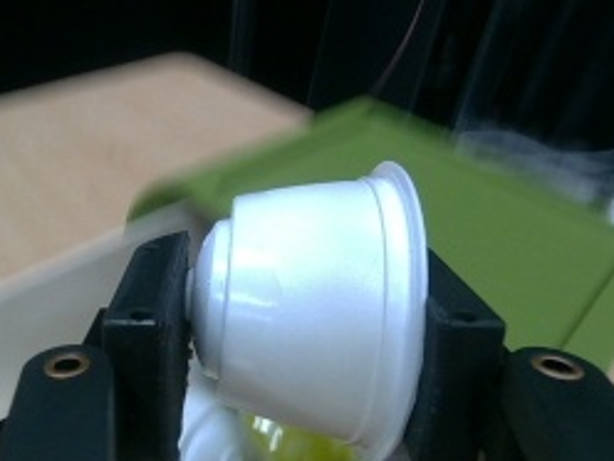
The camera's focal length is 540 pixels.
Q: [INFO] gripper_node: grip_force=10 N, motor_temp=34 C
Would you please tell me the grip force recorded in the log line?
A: The recorded grip force is 10 N.
Q: farther from camera: the point at (13, 318) or the point at (110, 402)?
A: the point at (13, 318)
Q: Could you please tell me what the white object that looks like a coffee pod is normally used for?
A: Brewing a single serving of coffee.
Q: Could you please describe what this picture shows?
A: A dark two-fingered gripper is holding a white, cup-shaped capsule on its side, with a green surface and a light wooden-looking surface blurred behind it.
Q: Out of the white capsule at (313, 313) and the point at (545, 159), which is closer in?
A: the white capsule at (313, 313)
Q: For the log: distance between the white capsule at (313, 313) and the green lid at (521, 236)? (in millimeters)
A: 142 mm
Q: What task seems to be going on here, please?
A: Picking up or moving an item.
